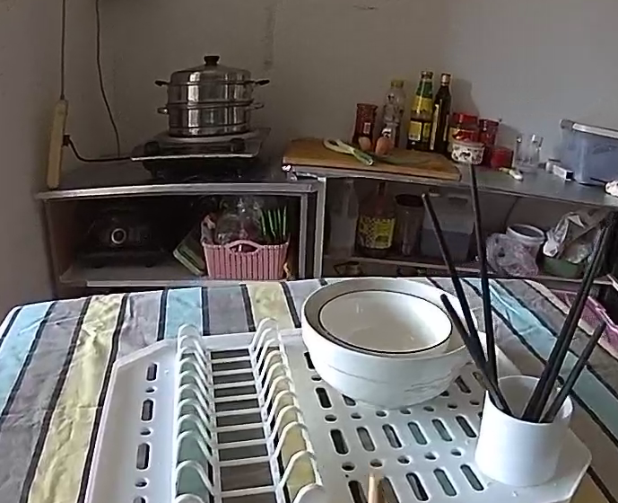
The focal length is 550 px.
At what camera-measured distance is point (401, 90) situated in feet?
5.590

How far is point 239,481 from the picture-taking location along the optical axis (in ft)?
1.240

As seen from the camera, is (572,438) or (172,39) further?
(172,39)

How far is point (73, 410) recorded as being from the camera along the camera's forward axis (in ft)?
1.530

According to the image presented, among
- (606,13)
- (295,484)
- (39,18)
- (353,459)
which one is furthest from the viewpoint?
(606,13)

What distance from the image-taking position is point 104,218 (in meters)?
1.511

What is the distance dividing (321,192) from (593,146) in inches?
33.48

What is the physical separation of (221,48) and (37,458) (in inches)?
60.50

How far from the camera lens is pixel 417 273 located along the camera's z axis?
1799 millimetres

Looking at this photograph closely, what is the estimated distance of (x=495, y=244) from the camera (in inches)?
67.65

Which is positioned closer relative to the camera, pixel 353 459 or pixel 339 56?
pixel 353 459

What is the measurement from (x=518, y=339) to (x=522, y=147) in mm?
1174

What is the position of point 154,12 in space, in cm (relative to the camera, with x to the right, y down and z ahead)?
(-51.0, -80.6, 165.0)

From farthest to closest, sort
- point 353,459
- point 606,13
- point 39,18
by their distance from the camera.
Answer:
point 606,13 > point 39,18 > point 353,459

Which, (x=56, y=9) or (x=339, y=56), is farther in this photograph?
(x=339, y=56)

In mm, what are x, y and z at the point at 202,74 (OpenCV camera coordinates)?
(-289, -485, 1420)

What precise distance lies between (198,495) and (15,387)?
0.278 m

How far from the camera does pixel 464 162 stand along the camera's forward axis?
1.608m

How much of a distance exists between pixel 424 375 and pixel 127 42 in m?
1.648

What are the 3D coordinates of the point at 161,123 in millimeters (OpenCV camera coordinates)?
(-492, -443, 1777)

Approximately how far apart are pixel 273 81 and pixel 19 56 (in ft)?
2.647

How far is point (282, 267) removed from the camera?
143.9 cm

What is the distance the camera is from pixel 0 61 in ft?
3.624
